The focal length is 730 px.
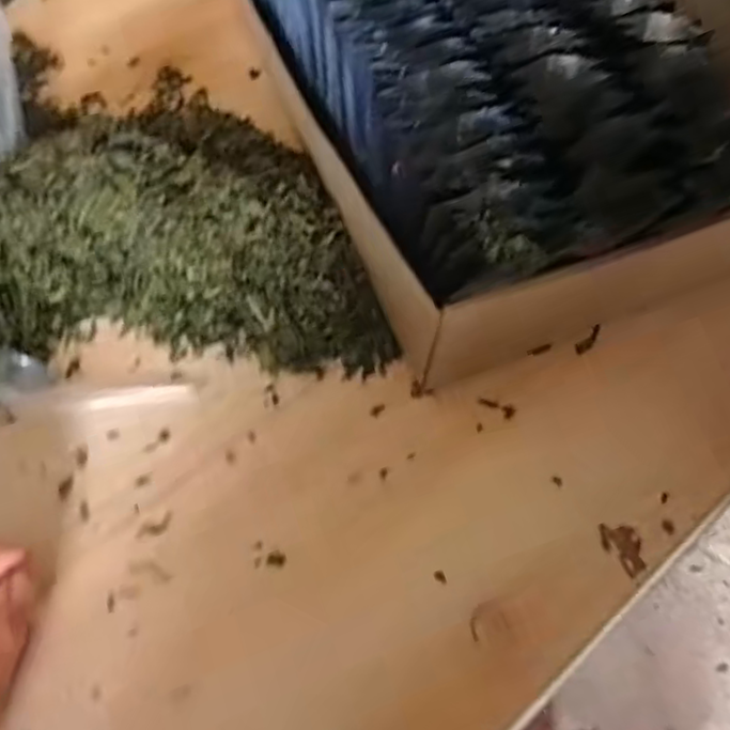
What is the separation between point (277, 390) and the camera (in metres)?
0.388

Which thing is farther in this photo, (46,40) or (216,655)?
(46,40)

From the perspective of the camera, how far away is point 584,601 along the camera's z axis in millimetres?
352

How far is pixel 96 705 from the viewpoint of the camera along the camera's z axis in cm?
33.3

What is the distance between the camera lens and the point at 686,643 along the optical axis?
1032mm

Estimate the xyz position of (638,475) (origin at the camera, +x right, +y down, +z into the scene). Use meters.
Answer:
(0.138, 0.054, 0.374)

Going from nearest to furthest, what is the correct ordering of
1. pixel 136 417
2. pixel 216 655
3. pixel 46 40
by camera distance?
pixel 216 655
pixel 136 417
pixel 46 40

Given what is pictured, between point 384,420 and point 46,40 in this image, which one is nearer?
point 384,420

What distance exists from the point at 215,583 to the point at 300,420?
0.277 ft

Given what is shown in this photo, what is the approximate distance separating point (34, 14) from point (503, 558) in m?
0.478

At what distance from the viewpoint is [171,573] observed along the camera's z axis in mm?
351

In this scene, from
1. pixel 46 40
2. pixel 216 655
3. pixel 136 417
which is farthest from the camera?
pixel 46 40

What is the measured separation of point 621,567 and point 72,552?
257 mm

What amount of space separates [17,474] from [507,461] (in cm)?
24.1

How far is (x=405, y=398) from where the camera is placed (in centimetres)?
38.8

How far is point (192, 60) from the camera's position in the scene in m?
0.481

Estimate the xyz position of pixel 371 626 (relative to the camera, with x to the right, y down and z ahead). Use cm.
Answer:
(0.3, 11.6, 34.8)

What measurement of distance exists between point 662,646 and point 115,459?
35.46 inches

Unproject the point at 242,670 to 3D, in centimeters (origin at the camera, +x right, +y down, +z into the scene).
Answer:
(-5.3, 13.1, 34.0)

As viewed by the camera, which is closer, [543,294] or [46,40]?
[543,294]

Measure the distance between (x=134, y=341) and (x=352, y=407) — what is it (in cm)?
12.4

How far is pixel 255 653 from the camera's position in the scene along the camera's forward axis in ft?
1.125

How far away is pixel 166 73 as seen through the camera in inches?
18.76
